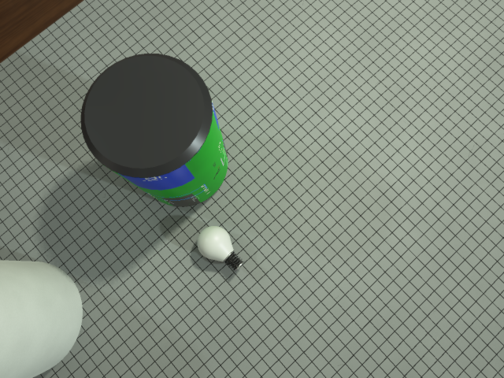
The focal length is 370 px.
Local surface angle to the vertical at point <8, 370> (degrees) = 0
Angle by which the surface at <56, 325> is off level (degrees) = 90
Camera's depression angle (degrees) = 78
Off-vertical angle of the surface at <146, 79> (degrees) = 90
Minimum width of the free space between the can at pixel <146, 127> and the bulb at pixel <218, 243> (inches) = 0.9
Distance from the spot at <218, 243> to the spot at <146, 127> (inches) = 4.2
